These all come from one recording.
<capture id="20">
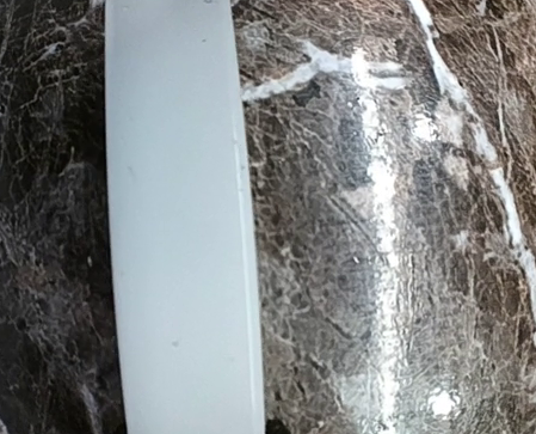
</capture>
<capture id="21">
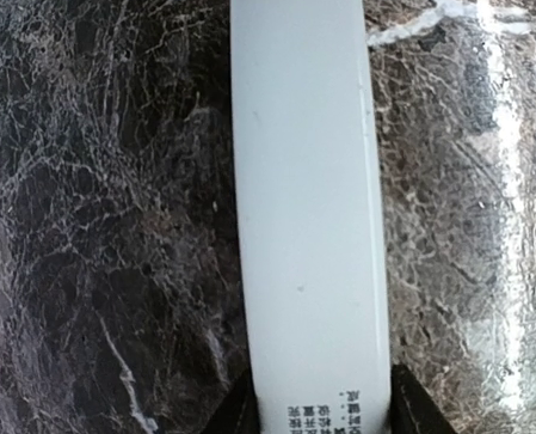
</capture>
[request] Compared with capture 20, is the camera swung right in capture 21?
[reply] No
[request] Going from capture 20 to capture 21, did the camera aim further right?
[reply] No
